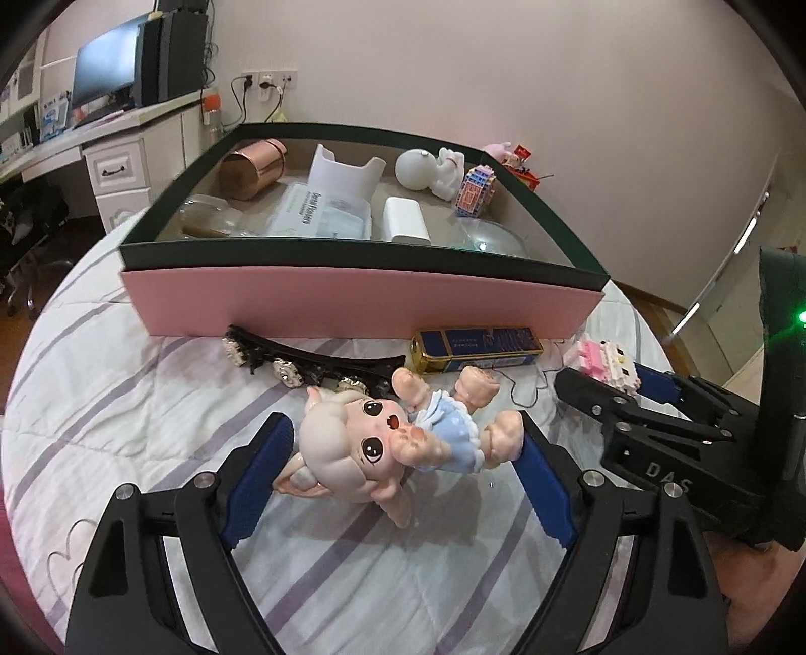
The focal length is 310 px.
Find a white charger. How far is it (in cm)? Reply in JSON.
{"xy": [405, 226], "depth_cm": 17.0}
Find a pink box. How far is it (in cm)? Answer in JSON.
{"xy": [352, 302], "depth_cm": 14.4}
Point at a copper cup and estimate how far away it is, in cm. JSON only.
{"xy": [251, 167], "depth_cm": 20.7}
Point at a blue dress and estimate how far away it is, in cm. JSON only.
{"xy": [458, 430], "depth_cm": 9.4}
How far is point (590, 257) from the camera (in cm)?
18.1
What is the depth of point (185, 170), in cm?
15.1
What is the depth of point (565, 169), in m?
1.232
